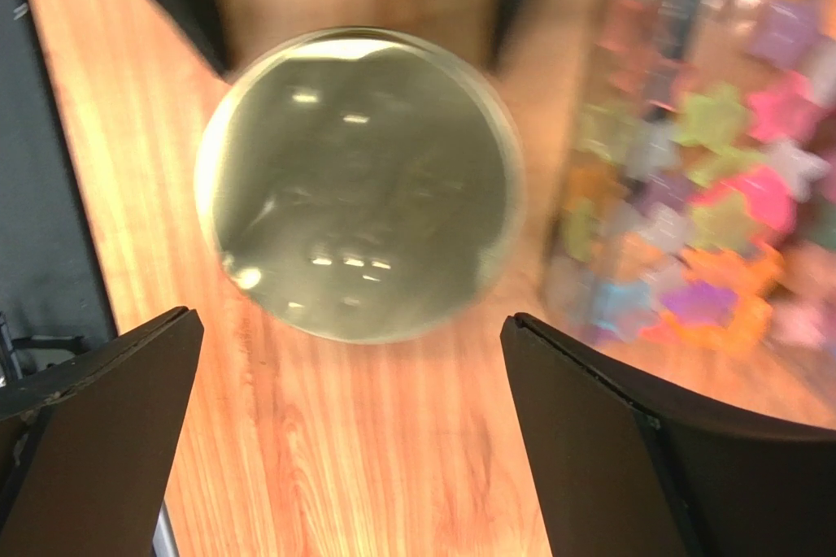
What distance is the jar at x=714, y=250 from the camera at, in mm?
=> Roughly 173 mm
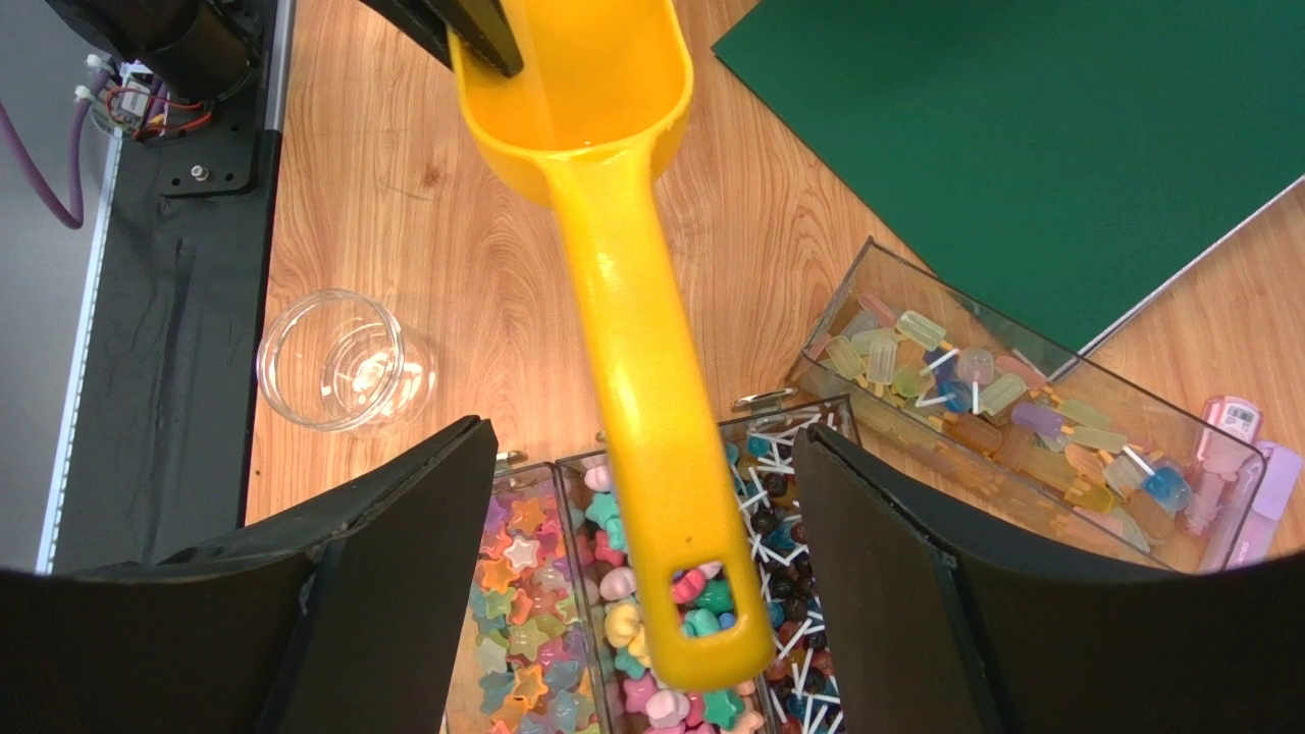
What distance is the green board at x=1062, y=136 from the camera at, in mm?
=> Roughly 407 mm
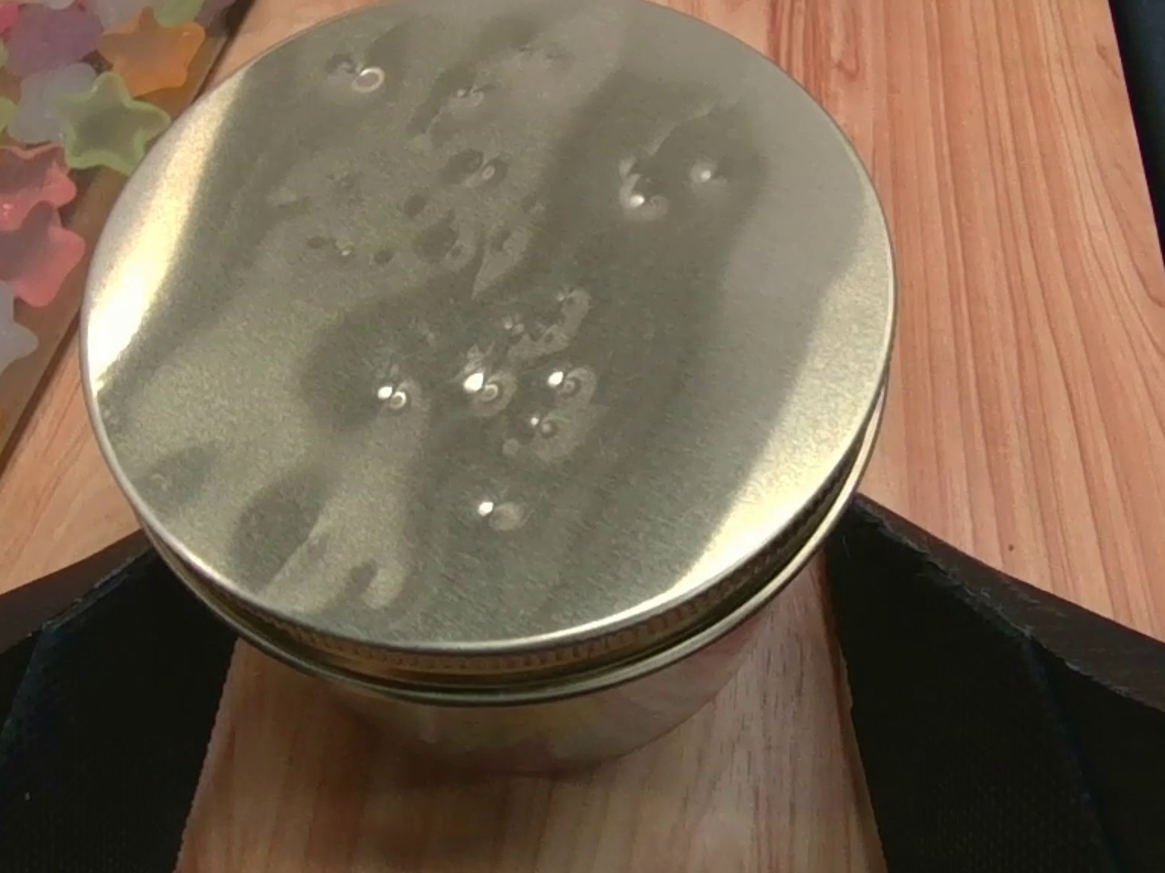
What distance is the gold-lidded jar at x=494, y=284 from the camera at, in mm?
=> Roughly 92 mm
